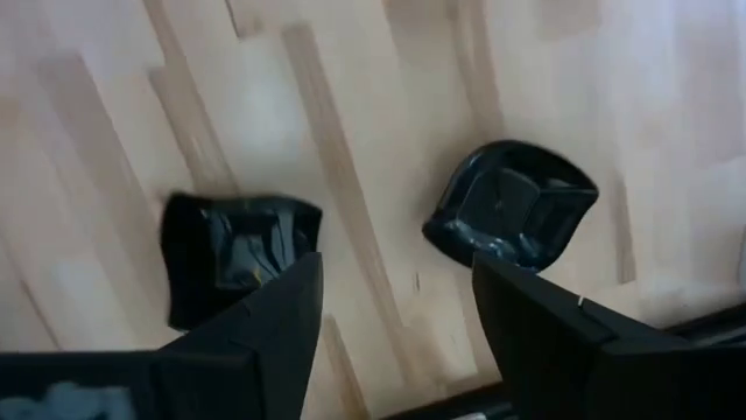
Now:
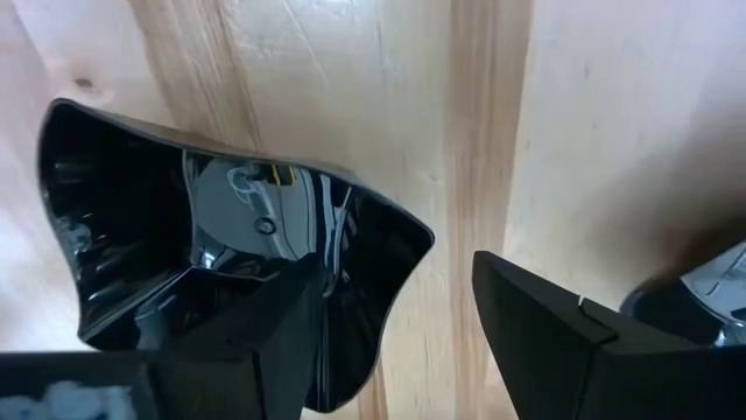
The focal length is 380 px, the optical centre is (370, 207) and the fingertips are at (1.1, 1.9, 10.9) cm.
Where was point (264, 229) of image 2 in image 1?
[254, 248]
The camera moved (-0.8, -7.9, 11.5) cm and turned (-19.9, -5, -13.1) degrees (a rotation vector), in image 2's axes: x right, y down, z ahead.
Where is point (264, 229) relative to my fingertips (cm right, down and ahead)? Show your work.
Same point in image 1: (254, 248)
Lens distortion: small
With the camera's turn undone = (254, 248) rotated by (19.9, 5, 13.1) degrees = (295, 91)
Shift in y = 91 − 229 = -138 px
Pixels from centre = 91 − 207 = -116 px
Depth = (focal length × move down − pixels from centre × move ahead) ÷ shift = (380 × (-7.9) − (-116) × 11.5) ÷ (-138) = (-3002 − (-1334)) ÷ (-138) = -1668 ÷ (-138) = 12.1 cm
Right of the camera = (x − centre x) × depth ÷ focal length = (264 − 370) × 12.1 ÷ 380 = -3.4 cm
Down from the camera = (y − centre y) × depth ÷ focal length = (229 − 207) × 12.1 ÷ 380 = 0.7 cm
From the fingertips = (right, down, depth) − fingertips = (-3.4, 0.7, 12.1) − (1.1, 1.9, 10.9) = (-4.5, -1.2, 1.2) cm
If I closed now, would that point be between the fingertips? no
